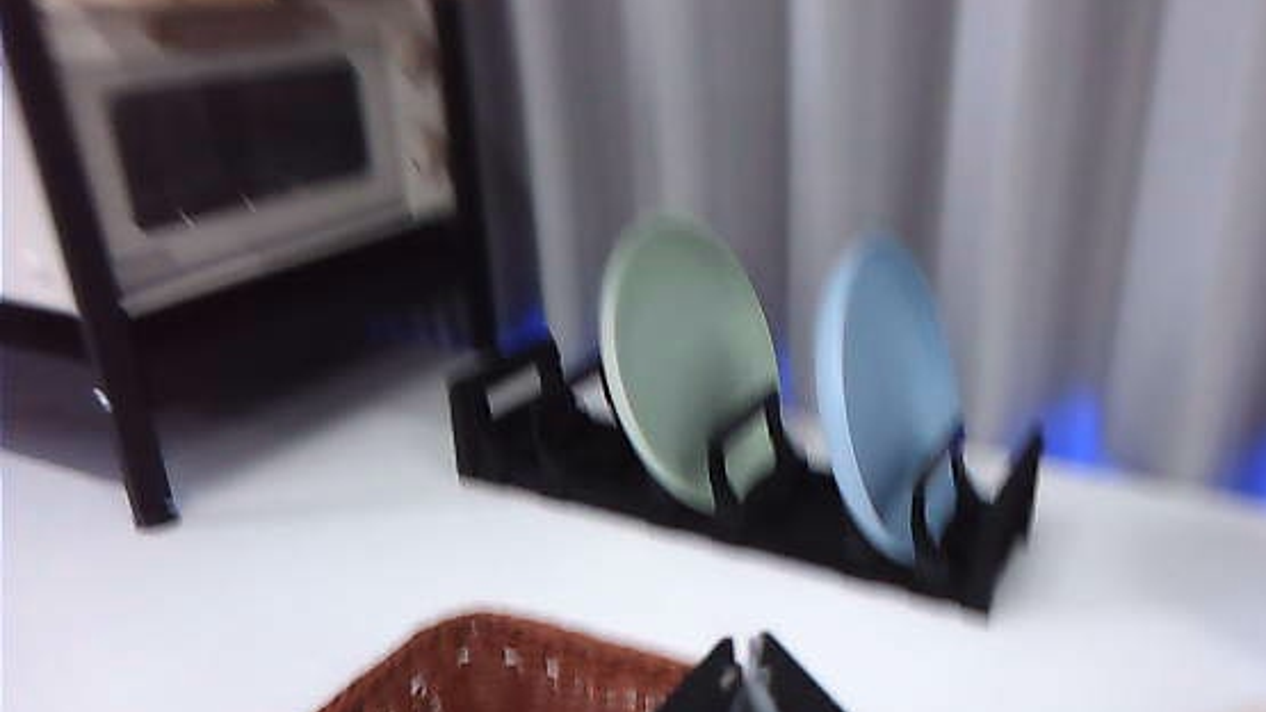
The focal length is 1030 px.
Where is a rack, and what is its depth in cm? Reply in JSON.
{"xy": [544, 446], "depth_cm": 76.0}
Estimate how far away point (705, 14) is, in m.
0.833
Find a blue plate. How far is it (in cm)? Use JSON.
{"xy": [883, 363], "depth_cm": 67.3}
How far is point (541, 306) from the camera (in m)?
1.001
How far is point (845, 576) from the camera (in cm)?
66.5
